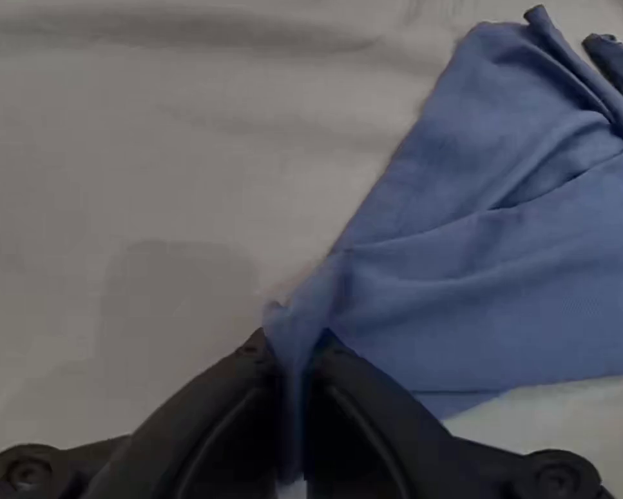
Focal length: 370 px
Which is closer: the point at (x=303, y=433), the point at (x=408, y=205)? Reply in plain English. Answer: Depth-wise, of the point at (x=303, y=433) and the point at (x=408, y=205), the nearer is the point at (x=303, y=433).
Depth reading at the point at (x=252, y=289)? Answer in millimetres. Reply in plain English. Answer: The camera is separated from the point at (x=252, y=289) by 127 millimetres.
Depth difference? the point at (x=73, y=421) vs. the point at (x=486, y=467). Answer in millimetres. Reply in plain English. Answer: The depth gap between the point at (x=486, y=467) and the farther point at (x=73, y=421) is 36 millimetres.
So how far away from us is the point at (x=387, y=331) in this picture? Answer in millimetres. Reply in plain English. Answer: The estimated depth of the point at (x=387, y=331) from the camera is 133 millimetres.
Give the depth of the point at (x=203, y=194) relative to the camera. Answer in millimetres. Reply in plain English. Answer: The camera sees the point at (x=203, y=194) at a depth of 134 millimetres.
